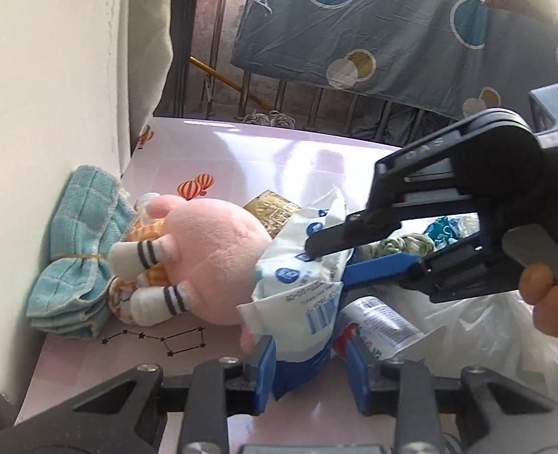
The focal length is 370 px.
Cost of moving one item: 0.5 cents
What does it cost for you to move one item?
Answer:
0.5 cents
What's the straight distance from point (231,366) over to point (84,407)? Measure in m.
Answer:
approximately 0.044 m
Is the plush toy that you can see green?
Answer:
No, the plush toy is pink.
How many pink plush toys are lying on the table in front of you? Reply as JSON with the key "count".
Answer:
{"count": 1}
If you measured from the camera, would the pink plush toy at pixel (204,257) or point (311,305) be closer?
Answer:
point (311,305)
how far the pink plush toy at pixel (204,257) from point (13,89)
Measure in m.
Answer:
approximately 0.176 m
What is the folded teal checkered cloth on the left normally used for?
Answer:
It is normally used for wiping or drying things.
